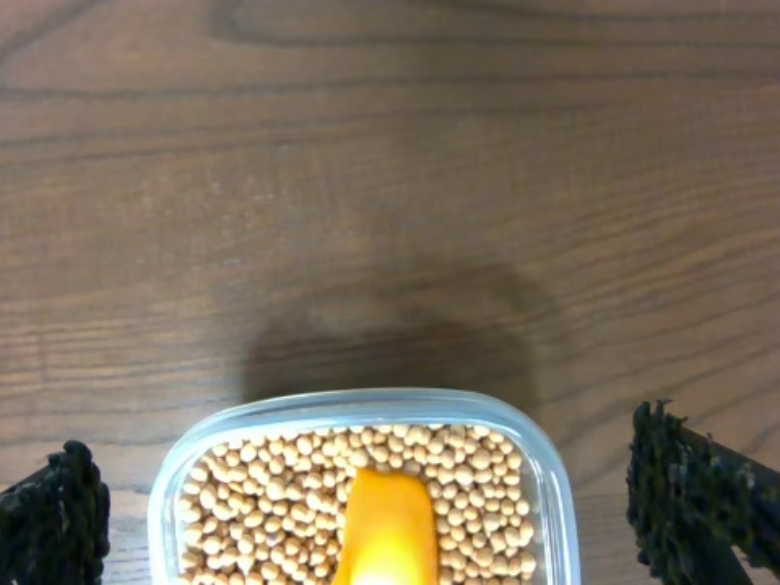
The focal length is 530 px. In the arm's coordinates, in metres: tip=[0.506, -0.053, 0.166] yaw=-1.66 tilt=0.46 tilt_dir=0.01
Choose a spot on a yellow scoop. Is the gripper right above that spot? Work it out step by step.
Yellow scoop: pixel (390, 558)
Spot straight below the gripper: (362, 388)
Error right in the picture ~ 0.011 m
Error up in the picture ~ -0.057 m
Picture right, in the arm's axes = (cos(yaw), sin(yaw)) = (cos(-1.66), sin(-1.66)) = (-0.089, -0.996)
Picture up, in the arm's axes = (-sin(yaw), cos(yaw)) = (0.996, -0.089)
Move = error right * picture right + error up * picture up = 0.011 * (-0.089, -0.996) + (-0.057) * (0.996, -0.089) = (-0.058, -0.006) m
Target = tip + move = (0.506, -0.053) + (-0.058, -0.006) = (0.448, -0.059) m
Distance to move = sqrt((-0.058)**2 + (-0.006)**2) = 0.058 m
Lined up (within 0.02 m)? 0.058 >= 0.02, so no
